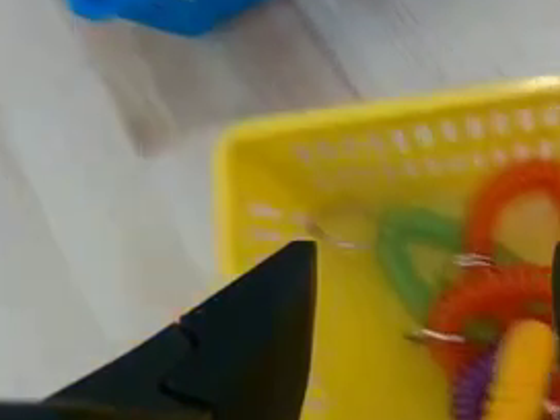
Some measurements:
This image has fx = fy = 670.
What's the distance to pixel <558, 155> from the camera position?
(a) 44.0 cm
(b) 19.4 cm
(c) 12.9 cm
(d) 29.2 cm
(b) 19.4 cm
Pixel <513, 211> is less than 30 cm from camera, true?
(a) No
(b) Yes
(b) Yes
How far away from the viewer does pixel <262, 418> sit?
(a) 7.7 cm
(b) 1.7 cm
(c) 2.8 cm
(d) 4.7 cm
(a) 7.7 cm
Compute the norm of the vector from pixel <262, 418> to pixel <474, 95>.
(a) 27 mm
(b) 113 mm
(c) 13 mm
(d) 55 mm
(b) 113 mm
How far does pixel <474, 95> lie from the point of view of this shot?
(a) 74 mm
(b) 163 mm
(b) 163 mm
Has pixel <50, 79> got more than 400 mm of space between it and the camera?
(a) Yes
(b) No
(b) No
